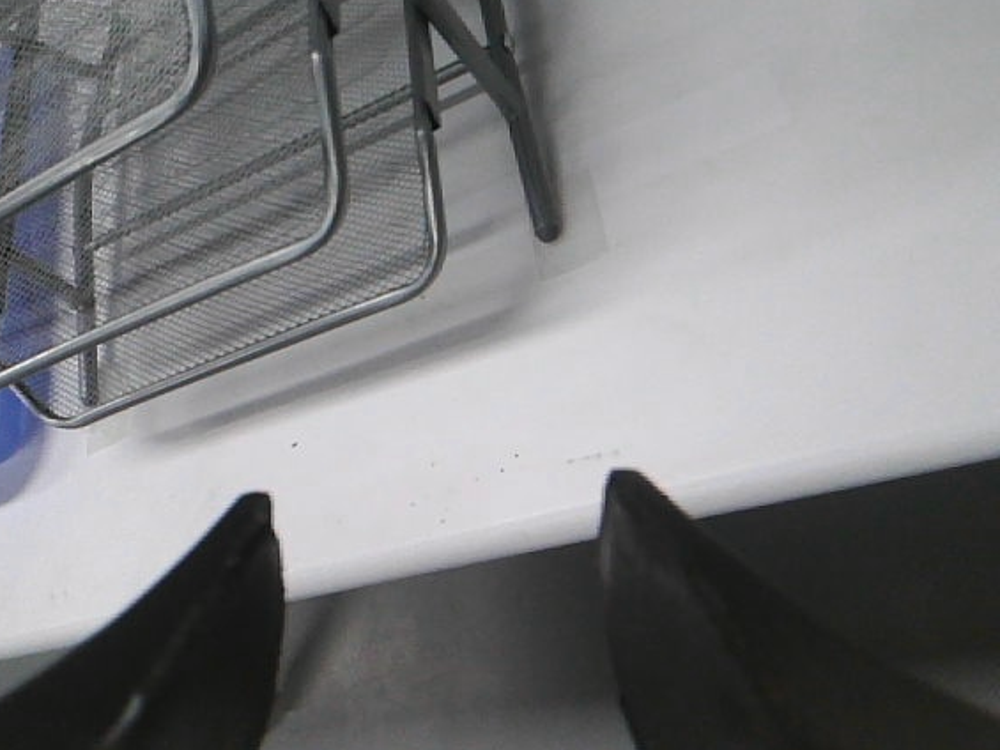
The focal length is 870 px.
does the rack at [246, 225] fall within 26 centimetres of gripper tips
No.
